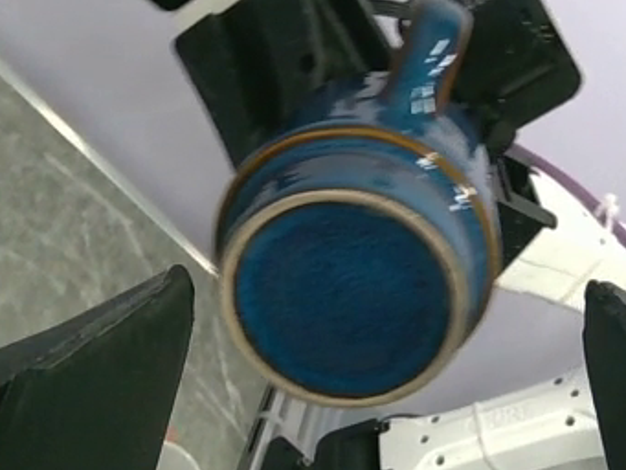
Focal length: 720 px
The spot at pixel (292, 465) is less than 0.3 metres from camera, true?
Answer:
No
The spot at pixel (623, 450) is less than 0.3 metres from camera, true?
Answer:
Yes
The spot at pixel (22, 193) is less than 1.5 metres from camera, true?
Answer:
Yes
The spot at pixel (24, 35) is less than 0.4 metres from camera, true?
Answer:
No
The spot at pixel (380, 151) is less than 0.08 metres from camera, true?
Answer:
No
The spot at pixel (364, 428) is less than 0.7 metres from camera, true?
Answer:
Yes
